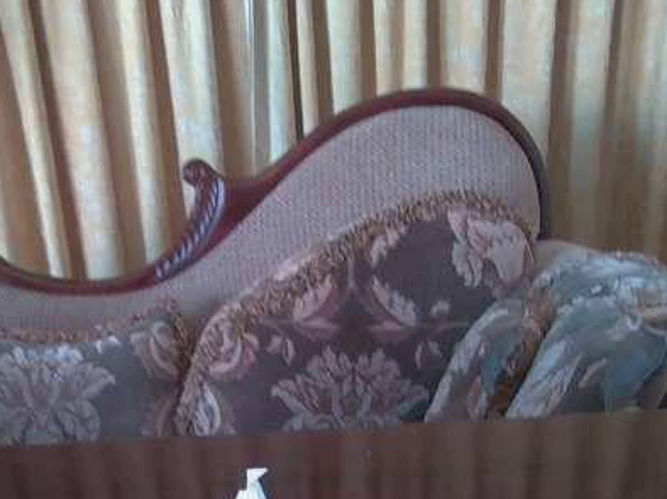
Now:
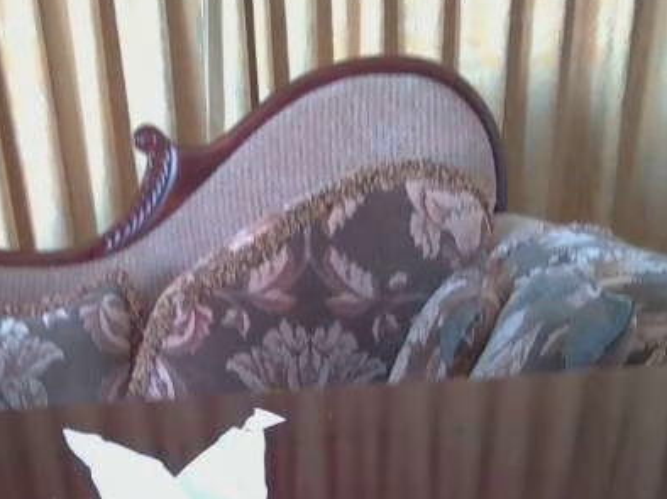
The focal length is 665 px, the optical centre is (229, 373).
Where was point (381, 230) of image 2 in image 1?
[423, 259]
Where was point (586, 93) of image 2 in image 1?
[633, 117]
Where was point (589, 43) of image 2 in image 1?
[637, 67]
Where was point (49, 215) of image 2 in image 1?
[101, 245]
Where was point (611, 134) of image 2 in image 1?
[660, 157]
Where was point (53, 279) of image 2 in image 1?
[105, 307]
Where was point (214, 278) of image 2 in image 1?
[259, 306]
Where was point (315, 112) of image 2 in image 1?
[358, 145]
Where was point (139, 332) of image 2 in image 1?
[187, 358]
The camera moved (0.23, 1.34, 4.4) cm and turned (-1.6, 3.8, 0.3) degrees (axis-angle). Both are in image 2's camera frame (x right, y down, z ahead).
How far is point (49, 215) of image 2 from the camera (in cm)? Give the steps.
Match in image 1: (101, 245)
Lens distortion: small
Without the rotation = (101, 245) rotated by (1.6, -3.8, -0.3) degrees = (53, 224)
Disparity in y = 224 − 215 = 9 px, too small to triangulate
Estimated depth ≈ 206.1 cm
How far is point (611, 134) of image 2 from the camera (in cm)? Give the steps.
Match in image 1: (660, 157)
Lens distortion: small
Without the rotation = (660, 157) rotated by (1.6, -3.8, -0.3) degrees = (602, 143)
Disparity in x = 602 − 611 = -9 px, too small to triangulate
Estimated depth ≈ 199.7 cm
